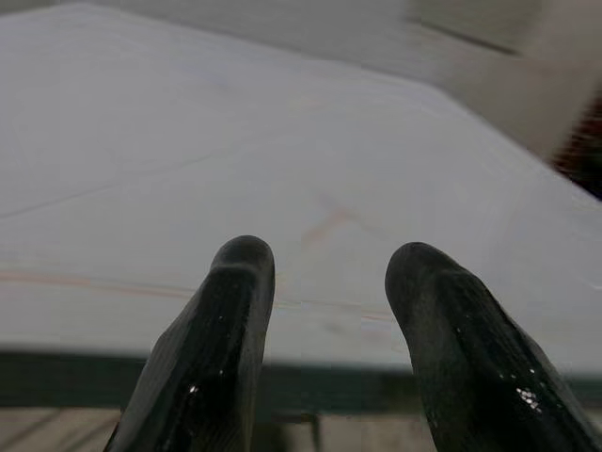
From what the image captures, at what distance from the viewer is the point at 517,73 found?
0.903m

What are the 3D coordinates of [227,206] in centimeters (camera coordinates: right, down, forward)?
(-4.9, -1.3, 23.8)

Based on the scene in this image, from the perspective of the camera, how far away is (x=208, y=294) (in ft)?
0.228

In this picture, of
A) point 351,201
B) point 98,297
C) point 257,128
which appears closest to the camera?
point 98,297

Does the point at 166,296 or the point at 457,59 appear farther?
the point at 457,59

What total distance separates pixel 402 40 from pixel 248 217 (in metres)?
0.791

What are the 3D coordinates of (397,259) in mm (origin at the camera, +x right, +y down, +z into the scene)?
(24, 8, 99)

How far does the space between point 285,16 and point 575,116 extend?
0.784 m

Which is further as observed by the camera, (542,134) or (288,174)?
(542,134)

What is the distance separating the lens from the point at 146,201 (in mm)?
225

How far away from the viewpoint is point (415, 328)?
8.6cm

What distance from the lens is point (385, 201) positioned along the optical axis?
0.294 m

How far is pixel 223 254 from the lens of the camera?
89 millimetres

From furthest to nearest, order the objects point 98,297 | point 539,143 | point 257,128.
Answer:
1. point 539,143
2. point 257,128
3. point 98,297

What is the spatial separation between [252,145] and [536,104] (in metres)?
0.927

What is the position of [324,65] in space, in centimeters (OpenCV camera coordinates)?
(3.8, -32.4, 76.1)

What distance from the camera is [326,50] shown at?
34.19 inches

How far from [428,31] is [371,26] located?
0.422 feet

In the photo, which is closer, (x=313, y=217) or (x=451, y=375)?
(x=451, y=375)

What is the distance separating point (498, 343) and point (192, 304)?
52mm

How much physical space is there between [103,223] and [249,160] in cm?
12.5

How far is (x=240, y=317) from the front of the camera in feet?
0.213

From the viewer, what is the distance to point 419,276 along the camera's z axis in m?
0.086
